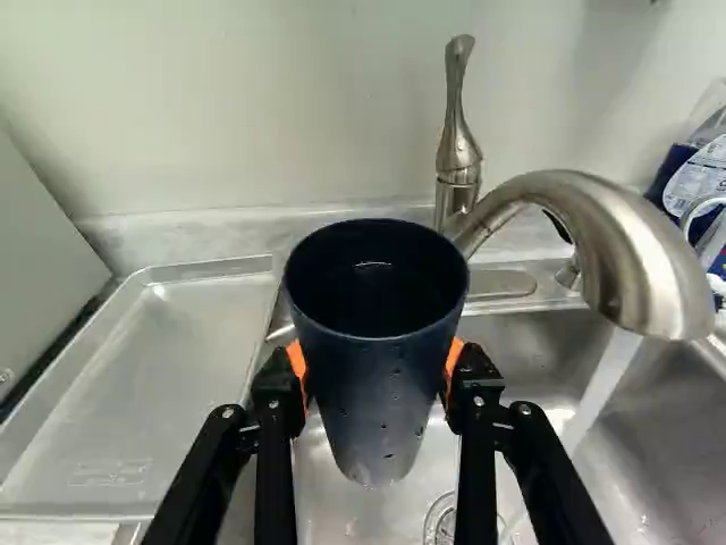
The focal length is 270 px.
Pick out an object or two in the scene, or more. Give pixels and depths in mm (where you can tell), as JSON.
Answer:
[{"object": "tap", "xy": [652, 256], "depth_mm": 120}, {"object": "cup", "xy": [374, 436]}, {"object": "tray", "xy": [158, 386], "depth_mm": 289}]

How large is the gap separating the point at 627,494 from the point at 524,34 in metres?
0.595

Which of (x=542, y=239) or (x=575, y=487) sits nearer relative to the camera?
(x=575, y=487)

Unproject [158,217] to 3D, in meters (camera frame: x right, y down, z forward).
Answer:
(-0.316, -0.096, 0.395)

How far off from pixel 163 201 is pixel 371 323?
40.4cm

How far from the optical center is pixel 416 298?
15.1 cm

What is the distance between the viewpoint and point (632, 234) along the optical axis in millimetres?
126

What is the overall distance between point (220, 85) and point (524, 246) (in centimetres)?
47.2

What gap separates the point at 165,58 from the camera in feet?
0.950

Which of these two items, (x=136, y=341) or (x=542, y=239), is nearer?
(x=136, y=341)

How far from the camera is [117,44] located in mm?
278

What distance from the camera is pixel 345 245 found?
14.6cm

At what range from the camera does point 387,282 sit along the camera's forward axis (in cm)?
15.8

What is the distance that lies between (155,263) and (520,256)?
0.576 m

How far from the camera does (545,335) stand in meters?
0.381

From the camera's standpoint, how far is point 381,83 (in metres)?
0.317

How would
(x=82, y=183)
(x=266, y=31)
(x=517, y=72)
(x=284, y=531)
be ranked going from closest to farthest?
(x=284, y=531), (x=266, y=31), (x=517, y=72), (x=82, y=183)

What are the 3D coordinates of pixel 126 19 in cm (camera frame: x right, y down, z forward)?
(-25.6, -27.3, 26.5)
